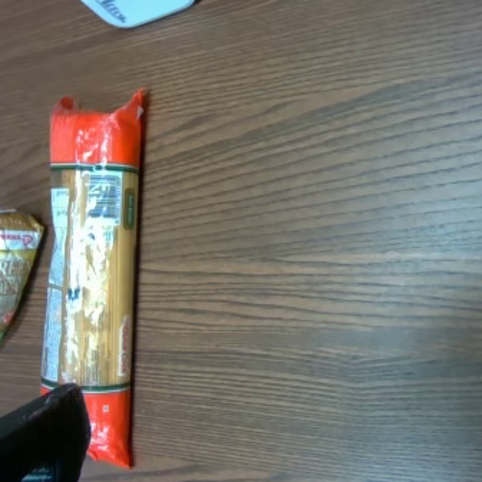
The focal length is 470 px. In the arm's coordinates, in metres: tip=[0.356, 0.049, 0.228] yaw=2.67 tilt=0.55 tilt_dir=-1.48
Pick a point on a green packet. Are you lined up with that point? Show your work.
Green packet: pixel (2, 233)
Spot straight below the gripper: (420, 302)
Offset right in the picture ≈ -0.351 m
Offset up in the picture ≈ 0.049 m
Picture right, in the arm's axes = (cos(yaw), sin(yaw)) = (cos(2.67), sin(2.67)) = (-0.891, 0.454)
Picture up, in the arm's axes = (-sin(yaw), cos(yaw)) = (-0.454, -0.891)
Move = offset right * picture right + offset up * picture up = -0.351 * (-0.891, 0.454) + 0.049 * (-0.454, -0.891) = (0.290, -0.203) m
Target = tip + move = (0.356, 0.049) + (0.290, -0.203) = (0.646, -0.154) m
Length of the move = sqrt(0.290^2 + (-0.203)^2) = 0.354 m
Lined up (within 0.02 m)? 0.354 >= 0.02, so no
